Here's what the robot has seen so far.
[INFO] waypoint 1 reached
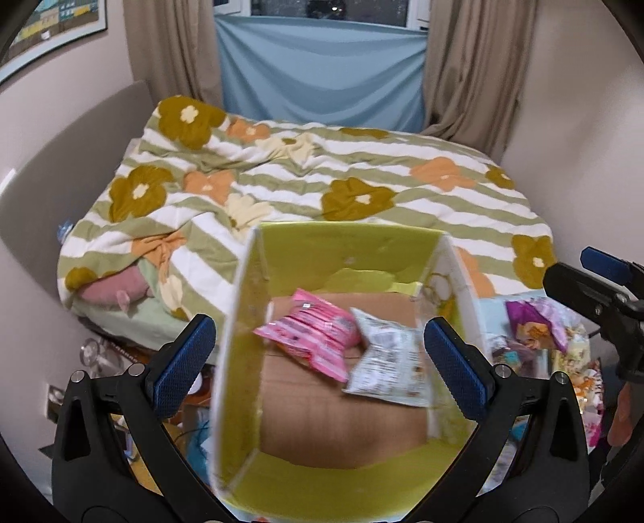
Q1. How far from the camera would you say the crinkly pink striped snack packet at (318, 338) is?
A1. The distance from the camera to the crinkly pink striped snack packet at (318, 338) comes out to 259 millimetres.

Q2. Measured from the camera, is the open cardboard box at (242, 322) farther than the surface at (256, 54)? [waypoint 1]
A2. No

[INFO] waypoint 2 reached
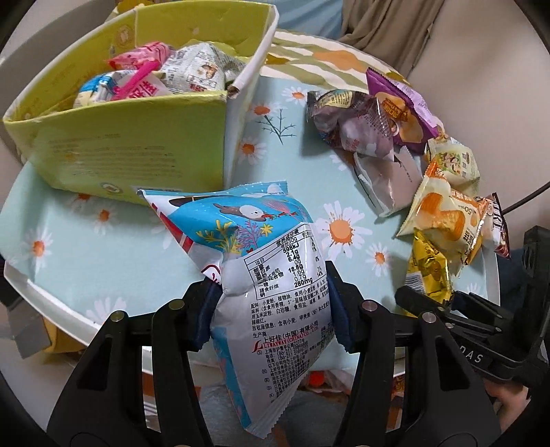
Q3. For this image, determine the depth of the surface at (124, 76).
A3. The distance between the lens and the surface at (124, 76) is 144 millimetres.

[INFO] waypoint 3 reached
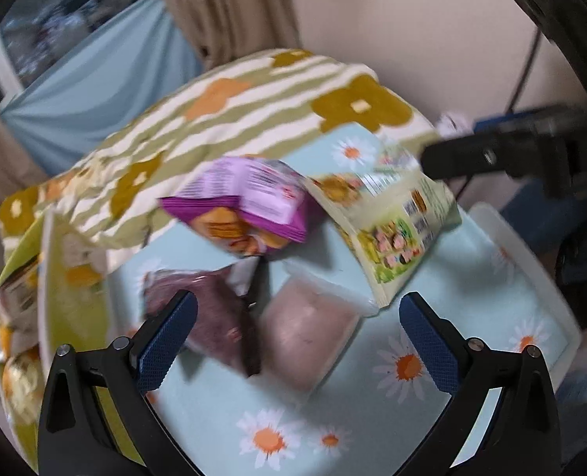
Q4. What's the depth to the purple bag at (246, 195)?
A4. Seen from the camera, the purple bag at (246, 195) lies at a depth of 165 millimetres.

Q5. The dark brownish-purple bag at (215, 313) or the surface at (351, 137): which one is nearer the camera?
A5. The dark brownish-purple bag at (215, 313) and the surface at (351, 137) differ in depth, and the closer of them is the dark brownish-purple bag at (215, 313).

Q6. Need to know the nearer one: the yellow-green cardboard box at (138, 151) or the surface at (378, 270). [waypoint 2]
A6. Comparing the yellow-green cardboard box at (138, 151) with the surface at (378, 270), the nearer to the camera is the yellow-green cardboard box at (138, 151).

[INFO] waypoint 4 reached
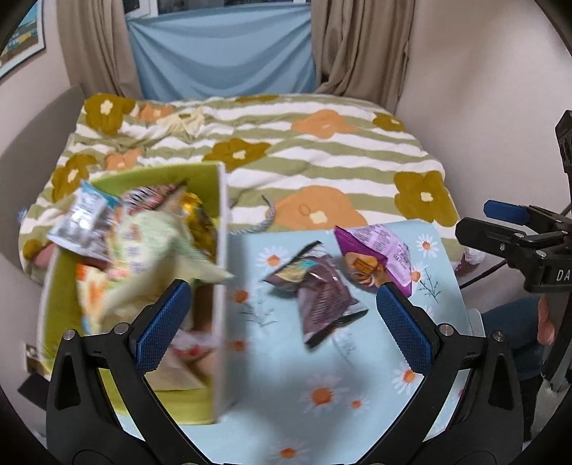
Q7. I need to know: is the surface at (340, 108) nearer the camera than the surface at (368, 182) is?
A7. No

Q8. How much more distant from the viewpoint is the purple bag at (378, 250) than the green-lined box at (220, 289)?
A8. The camera's distance to the purple bag at (378, 250) is greater than its distance to the green-lined box at (220, 289) by 72 millimetres.

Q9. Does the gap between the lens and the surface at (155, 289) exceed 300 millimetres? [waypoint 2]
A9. No

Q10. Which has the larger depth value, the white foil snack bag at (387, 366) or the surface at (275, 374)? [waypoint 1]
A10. Of the white foil snack bag at (387, 366) and the surface at (275, 374), the more distant from the viewpoint is the surface at (275, 374).

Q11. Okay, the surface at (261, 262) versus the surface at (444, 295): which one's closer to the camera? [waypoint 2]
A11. Of the two, the surface at (261, 262) and the surface at (444, 295), the one nearest the camera is the surface at (261, 262).

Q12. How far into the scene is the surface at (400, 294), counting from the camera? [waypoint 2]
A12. The picture puts the surface at (400, 294) at a depth of 152 millimetres.

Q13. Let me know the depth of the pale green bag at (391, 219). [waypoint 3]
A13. Measured from the camera, the pale green bag at (391, 219) is 156 millimetres away.

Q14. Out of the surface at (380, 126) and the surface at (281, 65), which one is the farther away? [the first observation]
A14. Given the surface at (380, 126) and the surface at (281, 65), the farther one from the lens is the surface at (380, 126).

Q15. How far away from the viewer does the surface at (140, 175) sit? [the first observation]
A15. From the lens, the surface at (140, 175) is about 736 millimetres away.

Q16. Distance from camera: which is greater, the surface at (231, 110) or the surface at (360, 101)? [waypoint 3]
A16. Comparing how far the surface at (231, 110) and the surface at (360, 101) are from the camera, the farther is the surface at (231, 110).

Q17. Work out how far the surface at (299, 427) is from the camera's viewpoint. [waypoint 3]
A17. The estimated depth of the surface at (299, 427) from the camera is 154 millimetres.

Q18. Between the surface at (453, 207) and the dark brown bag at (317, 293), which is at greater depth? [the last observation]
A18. Of the surface at (453, 207) and the dark brown bag at (317, 293), the one farther from the camera is the surface at (453, 207).

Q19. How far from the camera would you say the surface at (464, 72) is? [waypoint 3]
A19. The picture puts the surface at (464, 72) at a depth of 454 millimetres.

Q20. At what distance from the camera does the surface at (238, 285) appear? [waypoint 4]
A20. The camera depth at the surface at (238, 285) is 310 millimetres.

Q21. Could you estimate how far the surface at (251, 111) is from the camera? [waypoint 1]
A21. The z-distance from the camera to the surface at (251, 111) is 1299 millimetres.

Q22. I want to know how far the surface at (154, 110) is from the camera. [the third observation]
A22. The distance from the camera to the surface at (154, 110) comes out to 782 millimetres.

